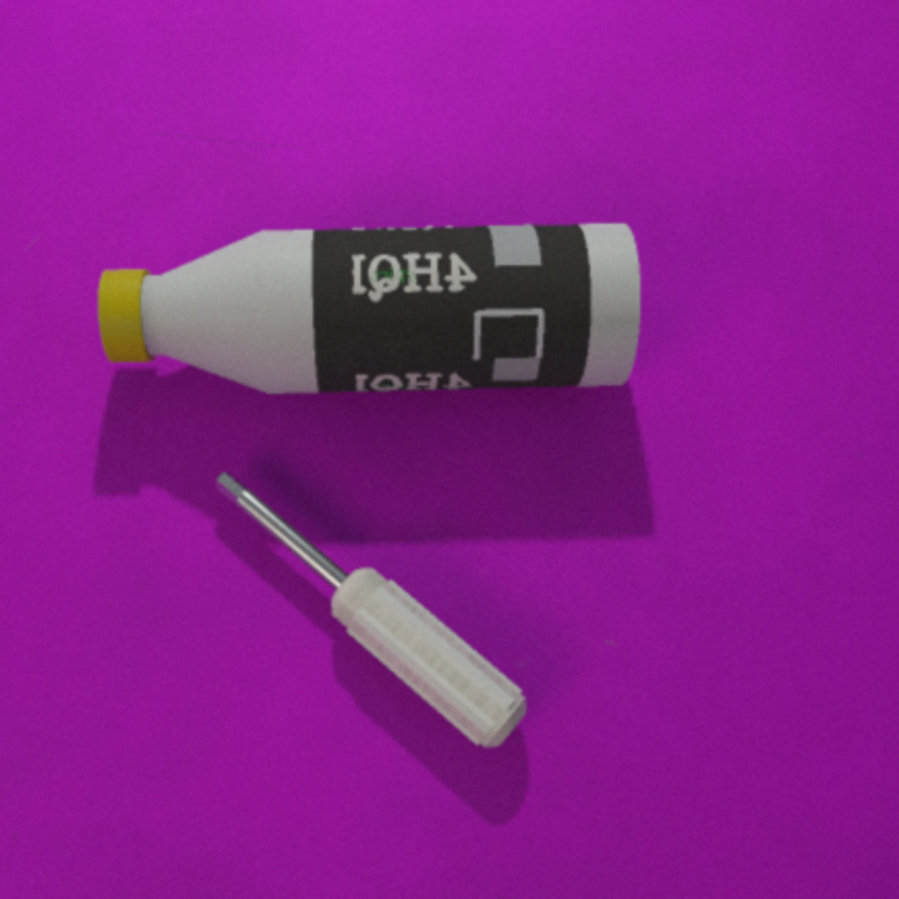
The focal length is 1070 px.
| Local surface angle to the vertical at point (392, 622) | 83 deg |
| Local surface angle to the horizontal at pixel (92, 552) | 0 deg |
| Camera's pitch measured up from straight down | 22 deg |
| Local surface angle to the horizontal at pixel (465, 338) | 50 deg |
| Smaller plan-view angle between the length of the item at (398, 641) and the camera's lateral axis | 40 deg |
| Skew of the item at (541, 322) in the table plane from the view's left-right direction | 3 deg |
